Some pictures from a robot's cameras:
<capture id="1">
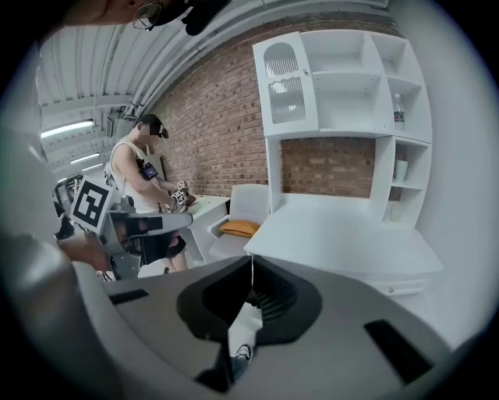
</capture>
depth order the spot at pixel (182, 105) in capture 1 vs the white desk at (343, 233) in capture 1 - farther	the spot at pixel (182, 105) in capture 1
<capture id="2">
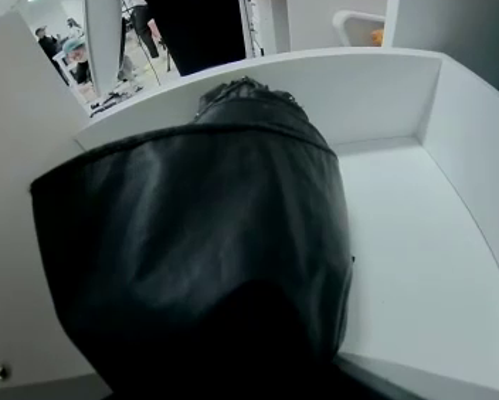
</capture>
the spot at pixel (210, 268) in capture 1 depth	3.1 inches
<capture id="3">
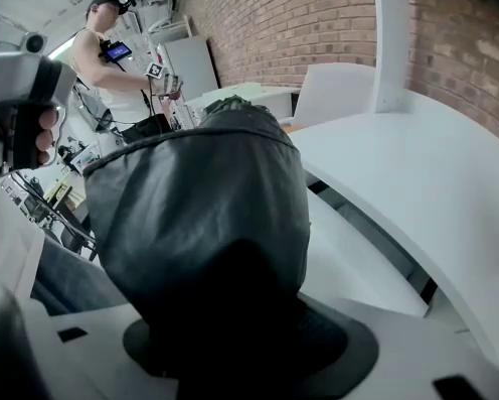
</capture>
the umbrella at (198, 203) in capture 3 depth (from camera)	2.5 inches
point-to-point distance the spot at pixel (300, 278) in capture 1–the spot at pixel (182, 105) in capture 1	77.4 inches
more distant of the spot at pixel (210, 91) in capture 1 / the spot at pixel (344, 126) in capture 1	the spot at pixel (210, 91) in capture 1
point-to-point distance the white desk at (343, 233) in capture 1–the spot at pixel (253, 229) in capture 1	26.9 inches
